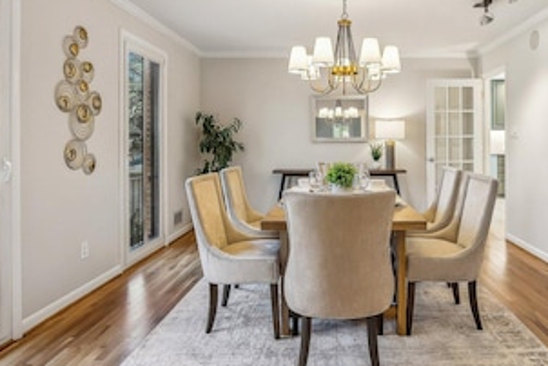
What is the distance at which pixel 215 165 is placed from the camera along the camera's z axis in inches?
271

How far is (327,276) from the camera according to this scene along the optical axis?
246 centimetres

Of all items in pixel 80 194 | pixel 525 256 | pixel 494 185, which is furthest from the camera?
pixel 525 256

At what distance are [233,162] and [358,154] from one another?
1746 millimetres

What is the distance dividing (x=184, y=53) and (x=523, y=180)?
434 centimetres

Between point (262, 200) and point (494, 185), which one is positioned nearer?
point (494, 185)

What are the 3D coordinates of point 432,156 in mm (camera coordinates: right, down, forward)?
(2188, -367, 6599)

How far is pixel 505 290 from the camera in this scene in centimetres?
376

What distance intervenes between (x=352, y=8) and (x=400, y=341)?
304cm

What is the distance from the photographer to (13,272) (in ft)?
10.7

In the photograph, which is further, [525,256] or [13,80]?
[525,256]

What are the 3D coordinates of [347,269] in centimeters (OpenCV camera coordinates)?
(37, 41, 244)

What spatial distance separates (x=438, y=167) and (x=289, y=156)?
2065mm

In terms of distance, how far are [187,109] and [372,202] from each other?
15.4 feet

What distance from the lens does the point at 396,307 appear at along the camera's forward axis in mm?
3139

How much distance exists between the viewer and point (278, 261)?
3092 mm

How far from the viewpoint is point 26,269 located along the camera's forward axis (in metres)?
3.38

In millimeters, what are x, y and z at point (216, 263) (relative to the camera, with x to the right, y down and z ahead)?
(-321, 472, 3117)

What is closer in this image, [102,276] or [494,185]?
[494,185]

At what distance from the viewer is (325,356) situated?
2.82 meters

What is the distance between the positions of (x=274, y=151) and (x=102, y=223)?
3.10 meters

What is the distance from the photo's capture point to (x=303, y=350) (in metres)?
2.54

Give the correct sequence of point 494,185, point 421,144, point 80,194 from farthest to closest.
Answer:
point 421,144, point 80,194, point 494,185
